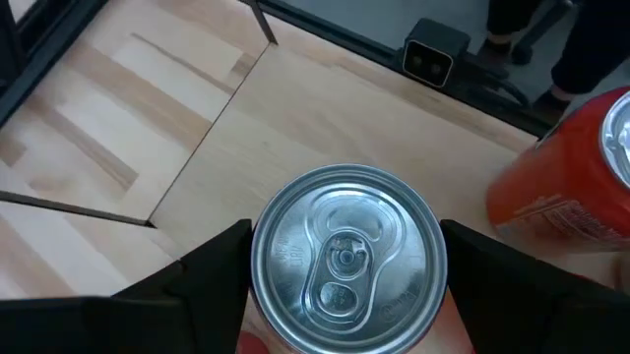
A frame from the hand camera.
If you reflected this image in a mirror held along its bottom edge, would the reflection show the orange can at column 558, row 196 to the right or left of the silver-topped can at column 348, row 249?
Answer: Right
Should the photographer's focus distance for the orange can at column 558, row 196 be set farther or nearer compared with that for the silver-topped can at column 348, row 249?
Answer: Farther
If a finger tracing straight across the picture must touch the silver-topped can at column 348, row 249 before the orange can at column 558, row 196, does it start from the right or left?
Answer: Left
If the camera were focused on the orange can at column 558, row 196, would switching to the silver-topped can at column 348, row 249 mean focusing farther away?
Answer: No
